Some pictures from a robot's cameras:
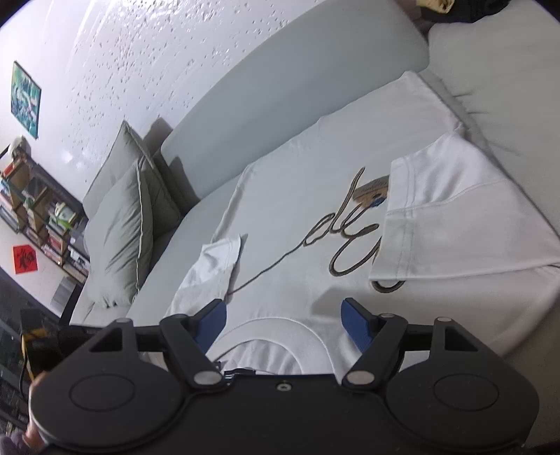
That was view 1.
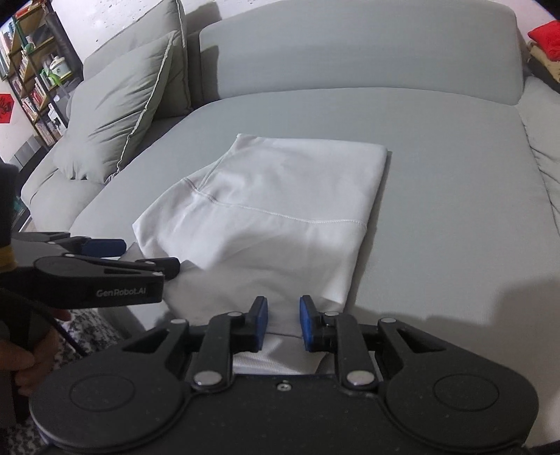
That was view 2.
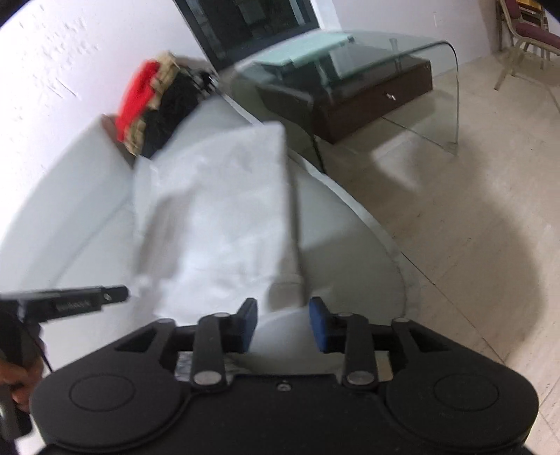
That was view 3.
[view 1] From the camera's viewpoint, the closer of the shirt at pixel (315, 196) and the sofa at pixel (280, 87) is the shirt.
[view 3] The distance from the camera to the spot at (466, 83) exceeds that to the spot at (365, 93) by 59.8 centimetres.
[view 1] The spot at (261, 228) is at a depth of 36.6 centimetres.
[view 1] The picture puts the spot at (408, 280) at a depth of 15.6 centimetres.
